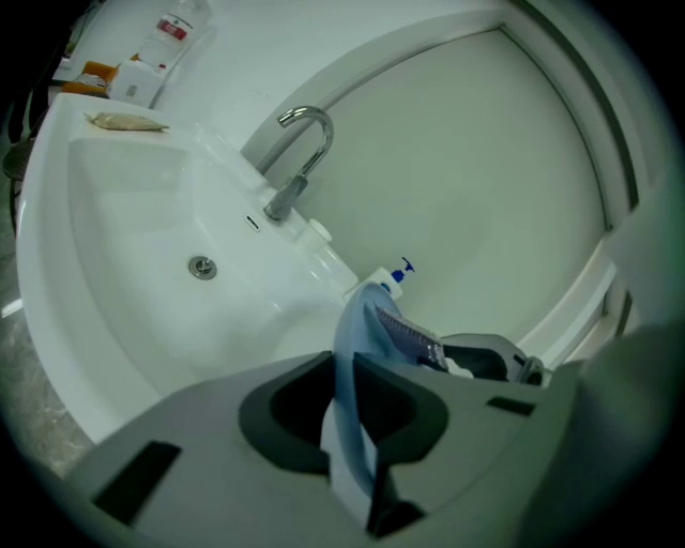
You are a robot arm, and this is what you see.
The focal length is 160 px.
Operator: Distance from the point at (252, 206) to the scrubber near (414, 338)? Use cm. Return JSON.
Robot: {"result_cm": 42.2}
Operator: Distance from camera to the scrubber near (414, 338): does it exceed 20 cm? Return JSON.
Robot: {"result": false}
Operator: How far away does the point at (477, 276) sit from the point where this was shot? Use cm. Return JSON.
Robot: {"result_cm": 56.5}
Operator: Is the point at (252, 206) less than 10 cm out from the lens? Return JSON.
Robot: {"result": false}
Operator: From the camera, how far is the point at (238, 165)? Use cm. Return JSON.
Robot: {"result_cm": 37.5}
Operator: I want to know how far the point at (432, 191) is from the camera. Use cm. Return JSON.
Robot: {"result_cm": 49.7}
